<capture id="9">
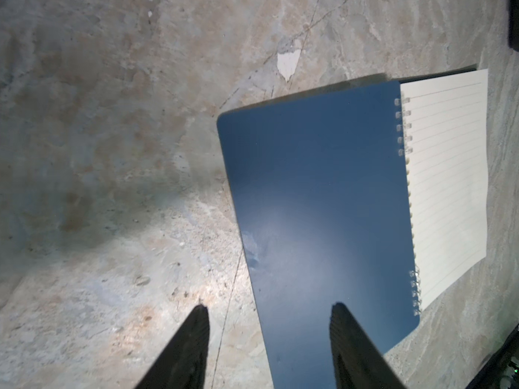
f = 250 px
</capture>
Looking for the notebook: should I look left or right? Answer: right
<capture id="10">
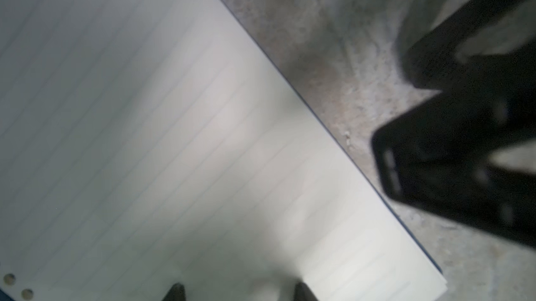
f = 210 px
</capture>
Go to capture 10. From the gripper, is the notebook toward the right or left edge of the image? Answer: left
